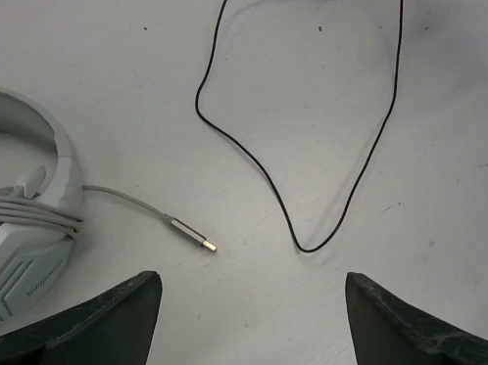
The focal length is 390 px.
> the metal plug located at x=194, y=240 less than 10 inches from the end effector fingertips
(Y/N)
Y
